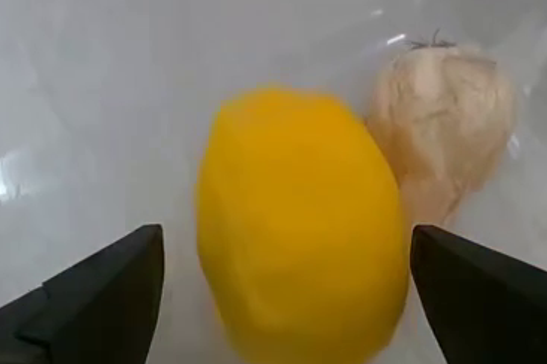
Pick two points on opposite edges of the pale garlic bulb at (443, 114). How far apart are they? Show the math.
Real size ≈ 3.7 cm
Edge pixels: (414, 47), (475, 188)
Size in the image = √((475 − 414)² + (188 − 47)²) = 154 px
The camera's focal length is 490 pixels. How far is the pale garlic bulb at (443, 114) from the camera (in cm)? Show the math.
Distance = focal length × real size ÷ size in the image = 490 × 3.7 ÷ 154 = 11.8 cm
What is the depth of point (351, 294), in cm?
8.5
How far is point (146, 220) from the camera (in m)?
0.130
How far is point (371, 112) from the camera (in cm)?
12.2
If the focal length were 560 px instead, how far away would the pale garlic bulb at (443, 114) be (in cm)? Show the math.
Distance = focal length × real size ÷ size in the image = 560 × 3.7 ÷ 154 = 13.5 cm
